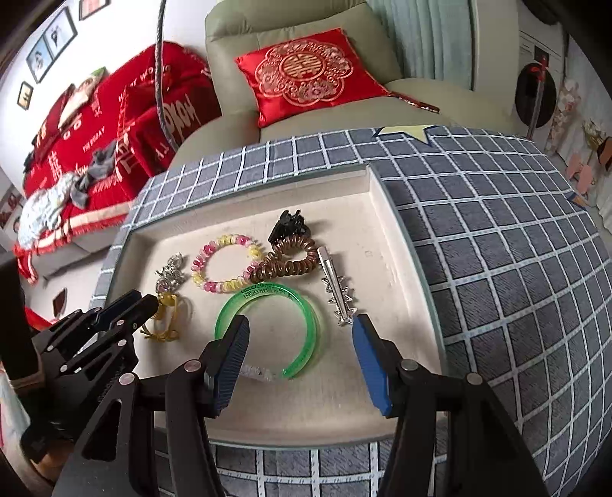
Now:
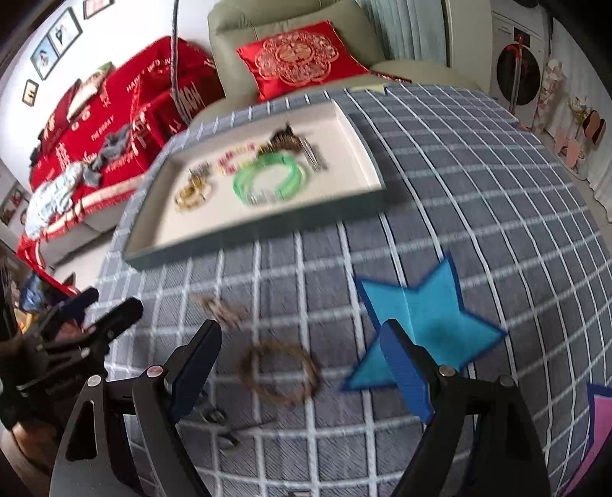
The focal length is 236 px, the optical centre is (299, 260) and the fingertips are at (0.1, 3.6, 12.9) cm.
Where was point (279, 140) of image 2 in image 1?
[283, 244]
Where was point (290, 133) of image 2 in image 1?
[301, 231]
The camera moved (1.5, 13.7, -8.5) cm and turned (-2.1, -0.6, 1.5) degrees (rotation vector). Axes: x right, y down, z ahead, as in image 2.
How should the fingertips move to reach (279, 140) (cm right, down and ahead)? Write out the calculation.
In image 1: (283, 244)
Lens distortion: too large to triangulate
Depth ≈ 27.5 cm
Right of the camera ≈ -2.6 cm
Down from the camera ≈ -15.5 cm
Offset = (right, down, depth) − fingertips = (-2.6, -15.5, 27.5) − (0.1, 3.6, 12.9) = (-2.7, -19.1, 14.6) cm
Is that point where the fingertips would close? no
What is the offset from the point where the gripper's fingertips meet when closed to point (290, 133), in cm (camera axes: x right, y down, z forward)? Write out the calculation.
In image 1: (301, 231)
Lens distortion: too large to triangulate
Depth ≈ 28.6 cm
Right of the camera ≈ -1.2 cm
Down from the camera ≈ -17.2 cm
Offset = (right, down, depth) − fingertips = (-1.2, -17.2, 28.6) − (0.1, 3.6, 12.9) = (-1.3, -20.8, 15.7) cm
Is that point where the fingertips would close? no
